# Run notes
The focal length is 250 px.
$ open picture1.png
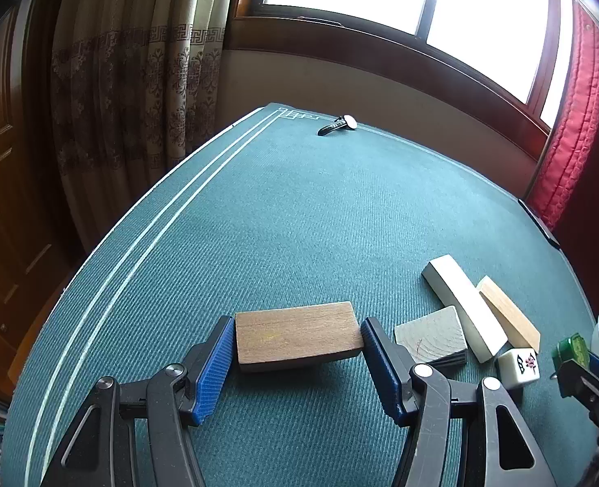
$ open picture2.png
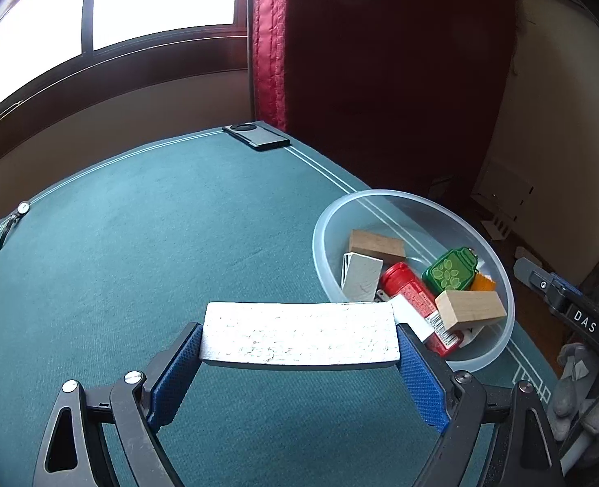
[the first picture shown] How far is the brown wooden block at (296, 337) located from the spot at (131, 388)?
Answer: 3.0 in
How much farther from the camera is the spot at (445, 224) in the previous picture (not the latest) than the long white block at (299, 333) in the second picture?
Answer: 5.9 in
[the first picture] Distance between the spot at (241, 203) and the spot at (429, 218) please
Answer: 8.0 in
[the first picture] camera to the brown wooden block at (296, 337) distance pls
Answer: 4.4 in
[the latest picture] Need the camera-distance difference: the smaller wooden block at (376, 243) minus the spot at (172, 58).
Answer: -8.3 in
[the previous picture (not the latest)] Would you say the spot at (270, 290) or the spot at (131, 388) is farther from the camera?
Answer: the spot at (270, 290)
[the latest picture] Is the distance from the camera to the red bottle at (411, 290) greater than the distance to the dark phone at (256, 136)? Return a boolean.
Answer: false
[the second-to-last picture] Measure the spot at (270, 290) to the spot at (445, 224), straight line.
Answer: 8.6 in
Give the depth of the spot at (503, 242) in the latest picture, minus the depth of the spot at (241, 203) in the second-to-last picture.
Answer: 46.1 in
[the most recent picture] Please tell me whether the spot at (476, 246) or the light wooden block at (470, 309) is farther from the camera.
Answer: the spot at (476, 246)
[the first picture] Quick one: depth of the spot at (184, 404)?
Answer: 2.4 in
